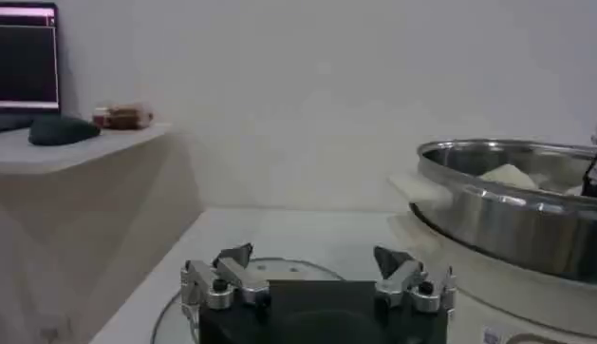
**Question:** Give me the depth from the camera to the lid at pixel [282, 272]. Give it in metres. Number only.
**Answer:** 0.502

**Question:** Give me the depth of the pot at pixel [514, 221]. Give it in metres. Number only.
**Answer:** 0.283

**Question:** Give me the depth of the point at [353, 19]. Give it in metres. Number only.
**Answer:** 0.653

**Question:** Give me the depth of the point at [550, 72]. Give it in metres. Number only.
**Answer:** 0.650

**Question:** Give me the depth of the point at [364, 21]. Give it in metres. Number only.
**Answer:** 0.652

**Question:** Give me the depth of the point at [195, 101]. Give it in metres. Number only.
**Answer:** 0.726

